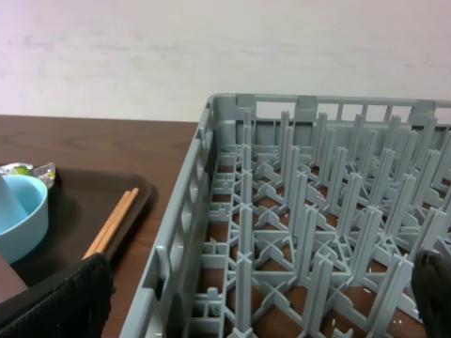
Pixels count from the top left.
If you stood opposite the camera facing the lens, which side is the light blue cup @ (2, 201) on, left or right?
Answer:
right
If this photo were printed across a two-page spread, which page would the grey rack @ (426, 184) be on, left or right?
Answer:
right
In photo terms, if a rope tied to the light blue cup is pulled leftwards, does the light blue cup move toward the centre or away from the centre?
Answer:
away from the centre
